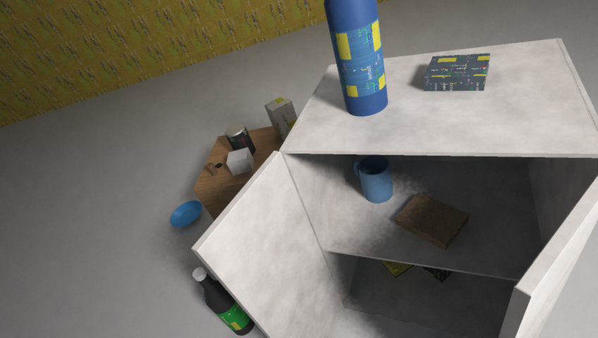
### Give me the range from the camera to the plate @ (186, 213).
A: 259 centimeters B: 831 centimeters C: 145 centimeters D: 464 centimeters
C

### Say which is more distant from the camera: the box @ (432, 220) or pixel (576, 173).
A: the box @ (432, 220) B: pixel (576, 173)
A

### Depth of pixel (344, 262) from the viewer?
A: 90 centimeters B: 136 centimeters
A

